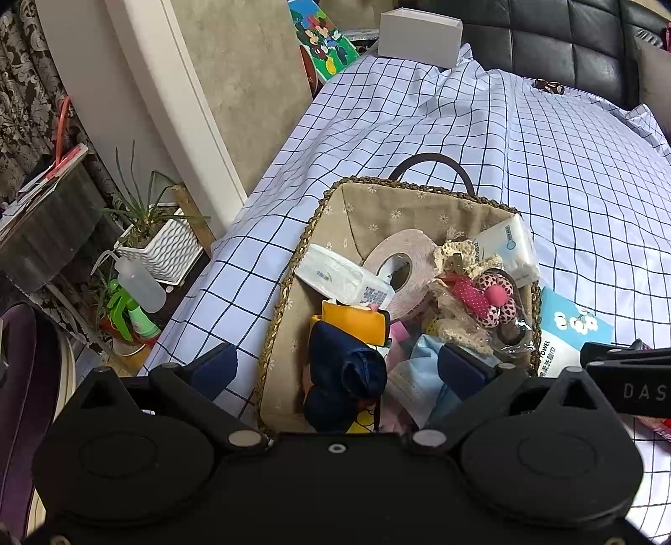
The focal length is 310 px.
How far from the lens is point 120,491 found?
3.6cm

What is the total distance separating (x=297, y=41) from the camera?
0.552 meters

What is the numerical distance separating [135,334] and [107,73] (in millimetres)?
610

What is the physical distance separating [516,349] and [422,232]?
13.6 centimetres

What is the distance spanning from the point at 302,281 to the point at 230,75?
41.9cm

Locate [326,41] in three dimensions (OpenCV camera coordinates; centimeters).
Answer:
(-3.1, -61.4, 66.8)

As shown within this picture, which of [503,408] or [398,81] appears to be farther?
[398,81]

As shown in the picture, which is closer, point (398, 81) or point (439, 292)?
point (439, 292)

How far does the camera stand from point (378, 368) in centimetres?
16.5

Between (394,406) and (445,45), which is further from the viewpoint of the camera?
(445,45)

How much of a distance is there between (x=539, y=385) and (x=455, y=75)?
68.6 centimetres

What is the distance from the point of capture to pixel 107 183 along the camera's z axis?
635mm

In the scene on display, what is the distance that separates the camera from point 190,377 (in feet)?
0.304

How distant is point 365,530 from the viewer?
37mm

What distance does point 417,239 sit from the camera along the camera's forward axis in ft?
0.879

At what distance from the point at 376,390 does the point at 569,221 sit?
1.209 feet

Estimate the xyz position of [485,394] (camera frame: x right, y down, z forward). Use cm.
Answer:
(4.0, 3.3, 7.4)

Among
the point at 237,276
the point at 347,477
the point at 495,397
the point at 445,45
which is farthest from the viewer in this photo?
the point at 445,45

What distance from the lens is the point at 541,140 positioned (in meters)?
0.446

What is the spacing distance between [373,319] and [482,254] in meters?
0.108

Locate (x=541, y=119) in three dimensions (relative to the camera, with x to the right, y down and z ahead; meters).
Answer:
(0.425, -0.322, 0.498)

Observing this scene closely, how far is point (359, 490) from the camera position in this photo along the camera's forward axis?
46mm

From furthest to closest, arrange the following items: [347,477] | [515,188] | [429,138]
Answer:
[429,138] → [515,188] → [347,477]
